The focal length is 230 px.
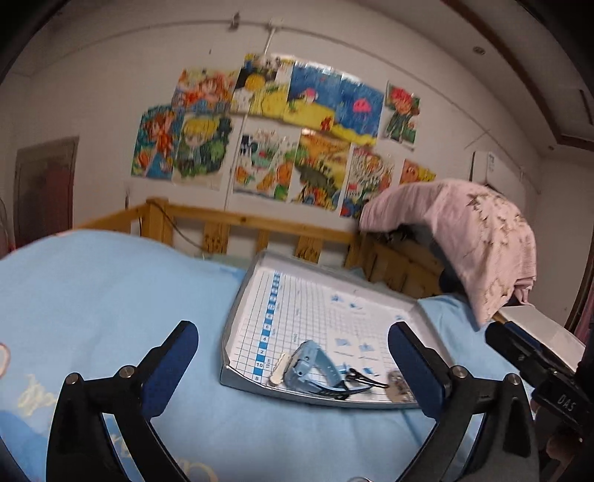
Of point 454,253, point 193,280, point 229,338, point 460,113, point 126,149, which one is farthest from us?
point 460,113

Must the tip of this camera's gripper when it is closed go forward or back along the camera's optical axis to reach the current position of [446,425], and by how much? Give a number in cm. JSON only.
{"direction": "back", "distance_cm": 9.0}

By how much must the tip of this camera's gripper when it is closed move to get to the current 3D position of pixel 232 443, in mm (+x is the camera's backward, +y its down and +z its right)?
(-19, 132, -55)

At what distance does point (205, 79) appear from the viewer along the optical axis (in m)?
0.786

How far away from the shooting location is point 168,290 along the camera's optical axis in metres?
0.246

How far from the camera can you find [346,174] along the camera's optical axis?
1064 mm

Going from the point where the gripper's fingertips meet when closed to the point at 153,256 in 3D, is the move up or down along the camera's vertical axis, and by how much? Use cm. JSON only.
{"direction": "up", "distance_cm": 3.7}

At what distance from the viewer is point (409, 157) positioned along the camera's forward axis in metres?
1.076

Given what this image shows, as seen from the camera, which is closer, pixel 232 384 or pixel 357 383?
pixel 232 384

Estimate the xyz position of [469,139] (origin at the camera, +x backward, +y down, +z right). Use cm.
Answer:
(-108.0, -83.2, 123.0)

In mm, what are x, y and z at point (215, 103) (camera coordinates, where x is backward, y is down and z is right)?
(-843, -725, -364)

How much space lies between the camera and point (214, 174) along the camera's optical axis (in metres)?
0.967

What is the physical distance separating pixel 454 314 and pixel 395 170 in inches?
36.32

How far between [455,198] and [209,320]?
69.9 cm

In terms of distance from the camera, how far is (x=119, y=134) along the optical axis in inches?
30.90

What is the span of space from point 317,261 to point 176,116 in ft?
3.330

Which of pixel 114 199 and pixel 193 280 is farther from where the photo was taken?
pixel 114 199

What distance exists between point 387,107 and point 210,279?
1.236 meters

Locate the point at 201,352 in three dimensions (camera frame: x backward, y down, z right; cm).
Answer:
(-21.8, 10.2, -9.9)

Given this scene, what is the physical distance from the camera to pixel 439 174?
1.139m

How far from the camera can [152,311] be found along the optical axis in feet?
0.696

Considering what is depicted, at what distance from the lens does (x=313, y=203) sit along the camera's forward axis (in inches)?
42.95

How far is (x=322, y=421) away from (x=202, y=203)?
1024 mm

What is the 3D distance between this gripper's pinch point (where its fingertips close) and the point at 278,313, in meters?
0.191

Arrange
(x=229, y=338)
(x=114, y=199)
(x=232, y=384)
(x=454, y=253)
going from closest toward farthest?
(x=232, y=384), (x=229, y=338), (x=454, y=253), (x=114, y=199)

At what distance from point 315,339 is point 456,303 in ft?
1.347
